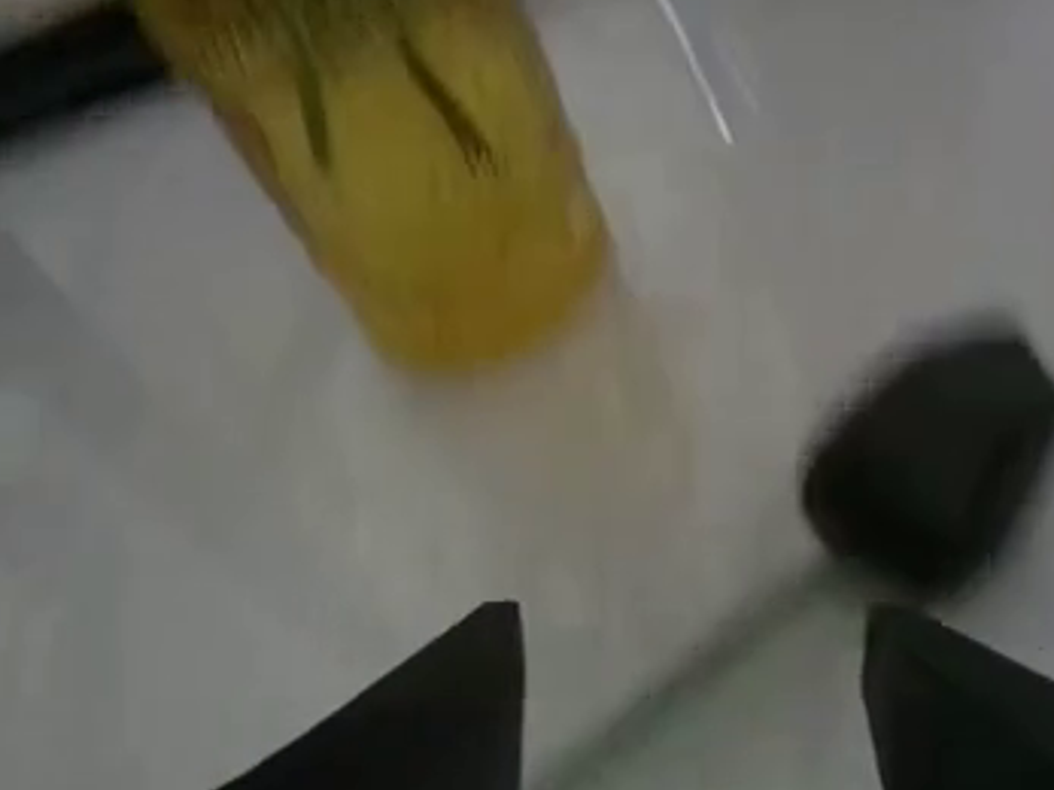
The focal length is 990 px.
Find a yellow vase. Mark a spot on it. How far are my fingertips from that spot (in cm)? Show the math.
Where the fingertips would meet: at (706, 640), depth ≈ 10.9 cm
Yellow vase: at (375, 116), depth ≈ 17.3 cm
Ahead = object depth - fingertip depth = 17.3 - 10.9 = 6.4 cm
Right of the fingertips ≈ -5.2 cm
Down from the fingertips ≈ -8.1 cm
Straight-line distance = sqrt(ahead^2 + right^2 + down^2) = sqrt(6.4^2 + (-5.2)^2 + (-8.1)^2) = 11.6 cm
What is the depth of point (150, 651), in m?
0.197
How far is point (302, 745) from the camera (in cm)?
7.0
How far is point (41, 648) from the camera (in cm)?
20.6
